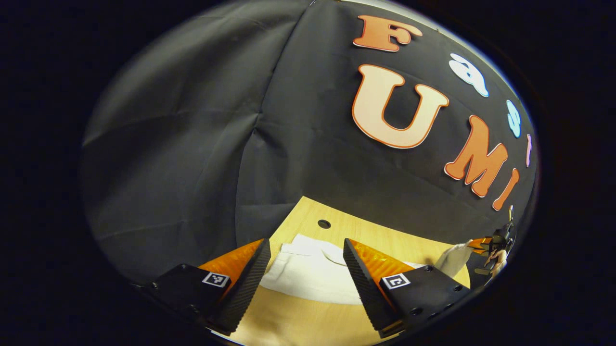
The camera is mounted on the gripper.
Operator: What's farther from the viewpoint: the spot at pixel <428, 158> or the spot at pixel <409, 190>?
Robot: the spot at pixel <409, 190>
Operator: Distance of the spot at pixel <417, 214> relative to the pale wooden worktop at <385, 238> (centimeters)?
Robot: 18.8 centimetres
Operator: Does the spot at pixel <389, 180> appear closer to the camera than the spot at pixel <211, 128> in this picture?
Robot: no
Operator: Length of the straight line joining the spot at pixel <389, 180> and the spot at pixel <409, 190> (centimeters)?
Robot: 9.9 centimetres
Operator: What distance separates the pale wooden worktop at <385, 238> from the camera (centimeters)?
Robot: 56.3 centimetres
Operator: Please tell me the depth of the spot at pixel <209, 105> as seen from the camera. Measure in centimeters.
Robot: 31.2 centimetres
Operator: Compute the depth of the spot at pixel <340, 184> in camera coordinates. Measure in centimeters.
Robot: 57.2 centimetres
